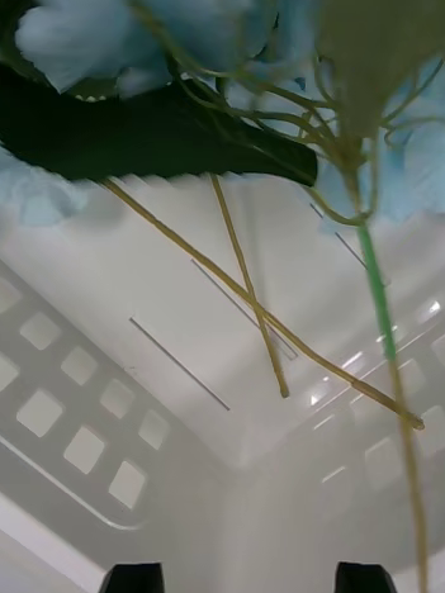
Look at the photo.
**Question:** I want to know how far the point at 184,212 is from the camera.
A: 37.5 cm
B: 24.9 cm
**Answer:** B

**Question:** What's the depth of the point at 360,350 in this frame?
A: 25.8 cm
B: 58.9 cm
C: 39.0 cm
**Answer:** A

**Question:** Is the point at 133,240 nearer than 14 cm to the camera or not?
A: Yes
B: No
**Answer:** B

**Question:** With the point at 75,531 as zero, what's the depth of the point at 140,477?
A: 8.3 cm
B: 33.3 cm
C: 16.6 cm
D: 4.1 cm
**Answer:** D

